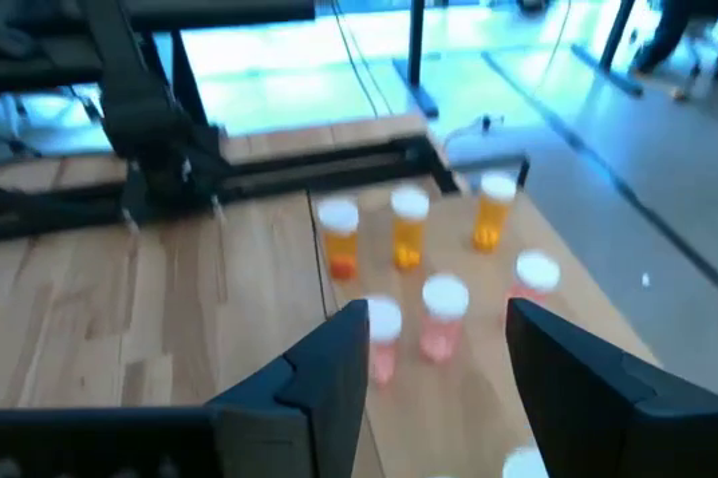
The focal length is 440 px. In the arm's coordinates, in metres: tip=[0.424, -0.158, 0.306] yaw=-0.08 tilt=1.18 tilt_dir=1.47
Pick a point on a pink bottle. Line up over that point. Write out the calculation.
Pink bottle: pixel (444, 289)
Going straight down, the gripper lands: below the picture
Gap right in the picture ≈ 0.016 m
Gap up in the picture ≈ 0.097 m
Picture right, in the arm's axes = (cos(yaw), sin(yaw)) = (cos(-0.08), sin(-0.08)) = (0.997, -0.080)
Picture up, in the arm's axes = (-sin(yaw), cos(yaw)) = (0.080, 0.997)
Move = gap right * picture right + gap up * picture up = 0.016 * (0.997, -0.080) + 0.097 * (0.080, 0.997) = (0.024, 0.095) m
Goal = tip + move = (0.424, -0.158) + (0.024, 0.095) = (0.448, -0.063) m
Length of the move = sqrt(0.024^2 + 0.095^2) = 0.098 m
Lined up already (within 0.02 m)? 0.098 >= 0.02, so no
